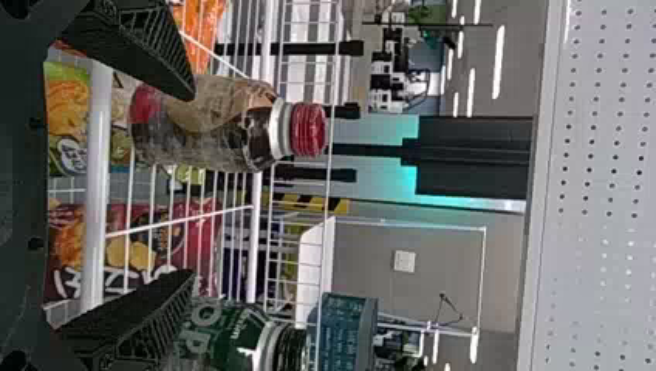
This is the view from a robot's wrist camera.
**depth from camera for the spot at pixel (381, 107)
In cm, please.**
918 cm

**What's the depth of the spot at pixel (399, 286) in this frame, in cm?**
206 cm

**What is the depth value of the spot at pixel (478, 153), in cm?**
127 cm

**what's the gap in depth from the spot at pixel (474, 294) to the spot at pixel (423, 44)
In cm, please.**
691 cm

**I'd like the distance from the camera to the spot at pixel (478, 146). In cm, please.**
129 cm

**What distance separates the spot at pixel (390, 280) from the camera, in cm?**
207 cm

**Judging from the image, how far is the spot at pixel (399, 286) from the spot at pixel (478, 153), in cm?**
110 cm

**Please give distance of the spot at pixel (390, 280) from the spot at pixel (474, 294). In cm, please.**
48 cm

